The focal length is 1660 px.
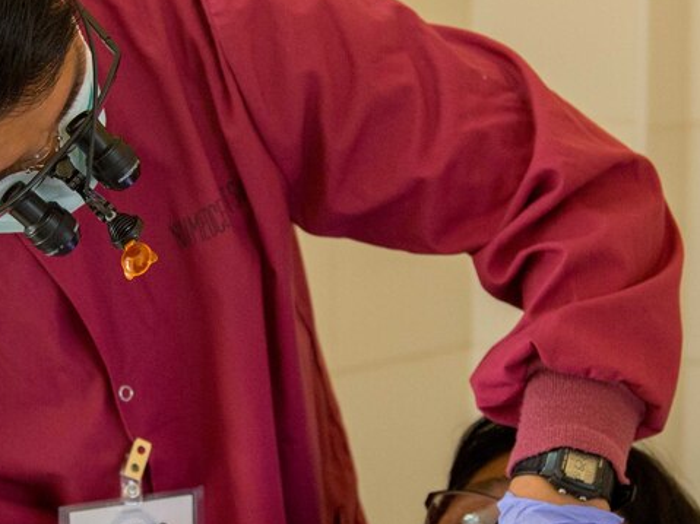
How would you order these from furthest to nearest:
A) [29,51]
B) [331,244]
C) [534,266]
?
1. [331,244]
2. [534,266]
3. [29,51]

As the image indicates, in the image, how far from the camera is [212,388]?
5.45 feet

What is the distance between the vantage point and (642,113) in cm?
293

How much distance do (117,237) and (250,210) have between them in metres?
0.29

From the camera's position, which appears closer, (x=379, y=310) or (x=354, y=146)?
(x=354, y=146)

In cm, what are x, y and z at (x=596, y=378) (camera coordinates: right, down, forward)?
(21, 10, 141)

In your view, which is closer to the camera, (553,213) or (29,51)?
(29,51)

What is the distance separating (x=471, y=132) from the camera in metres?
1.53

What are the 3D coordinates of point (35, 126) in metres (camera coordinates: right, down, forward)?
(-0.24, -0.10, 1.26)

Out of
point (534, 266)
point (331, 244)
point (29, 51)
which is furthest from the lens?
point (331, 244)

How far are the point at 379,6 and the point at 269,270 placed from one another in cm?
28

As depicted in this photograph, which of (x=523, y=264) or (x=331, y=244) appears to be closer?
(x=523, y=264)

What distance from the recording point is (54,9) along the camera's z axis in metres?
1.22

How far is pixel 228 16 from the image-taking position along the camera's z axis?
155cm

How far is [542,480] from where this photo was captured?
1417 mm

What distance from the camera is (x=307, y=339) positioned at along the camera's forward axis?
5.81 feet

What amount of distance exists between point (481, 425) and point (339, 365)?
1108mm

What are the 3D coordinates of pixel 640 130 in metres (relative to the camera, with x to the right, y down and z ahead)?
(0.51, -0.23, 2.93)

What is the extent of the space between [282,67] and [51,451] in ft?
1.40

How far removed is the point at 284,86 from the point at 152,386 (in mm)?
317

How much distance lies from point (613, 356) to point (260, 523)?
454 mm

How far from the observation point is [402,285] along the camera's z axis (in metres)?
3.06

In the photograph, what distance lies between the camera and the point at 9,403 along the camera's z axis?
5.16 ft
